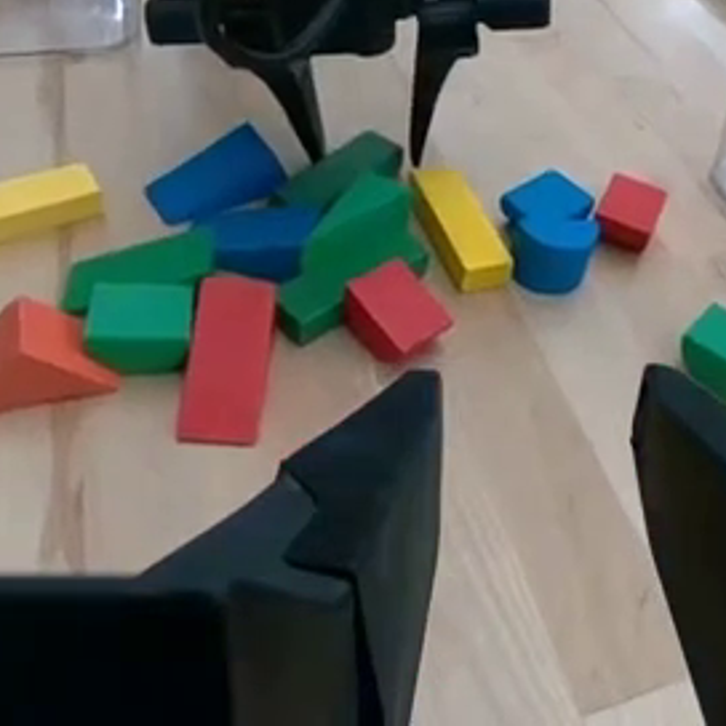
To centre the blue rectangular block @ <228, 177> in view, should the wrist camera pan right or left? -> left
A puck slides from the red block @ <228, 375> horizontally toward the right border of the image. Will it go over the image's central vertical line? -> yes
Which half of the photo could be discarded by mistake without losing the red block @ <228, 375>, right or left? -> right
